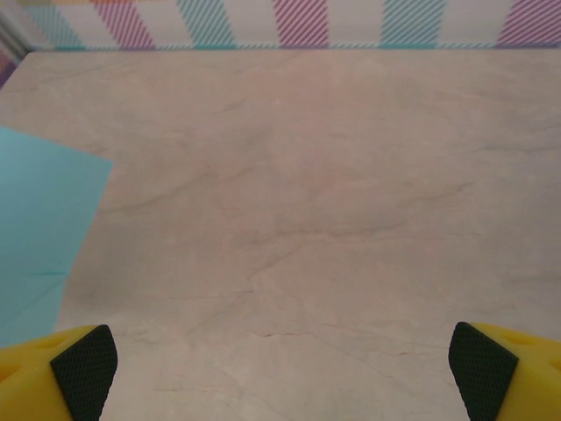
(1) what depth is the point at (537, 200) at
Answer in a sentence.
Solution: It's about 0.397 m away.
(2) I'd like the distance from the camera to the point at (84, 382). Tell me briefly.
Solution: Maybe 0.081 m.
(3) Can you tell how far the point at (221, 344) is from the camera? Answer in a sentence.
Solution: I'd say 0.383 m.
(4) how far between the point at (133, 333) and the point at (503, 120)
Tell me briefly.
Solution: About 0.544 m.
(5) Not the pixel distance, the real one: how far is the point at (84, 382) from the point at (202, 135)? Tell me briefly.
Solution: Straight line: 0.486 m.
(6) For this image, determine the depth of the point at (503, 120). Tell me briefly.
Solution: Estimated at 0.455 m.
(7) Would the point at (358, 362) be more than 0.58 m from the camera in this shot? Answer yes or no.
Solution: no
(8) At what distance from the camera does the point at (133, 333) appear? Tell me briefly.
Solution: Looks like 0.406 m.
